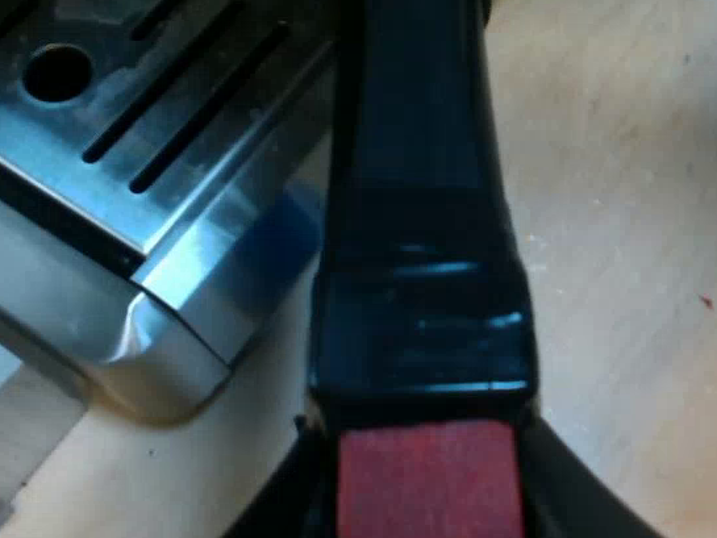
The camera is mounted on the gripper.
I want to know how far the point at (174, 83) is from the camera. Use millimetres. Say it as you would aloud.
two hundred twenty-eight millimetres
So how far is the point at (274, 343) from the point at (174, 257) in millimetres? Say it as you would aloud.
fifty-eight millimetres
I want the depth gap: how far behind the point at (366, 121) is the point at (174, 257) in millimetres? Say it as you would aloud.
one hundred four millimetres
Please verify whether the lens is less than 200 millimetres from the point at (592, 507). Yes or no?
yes
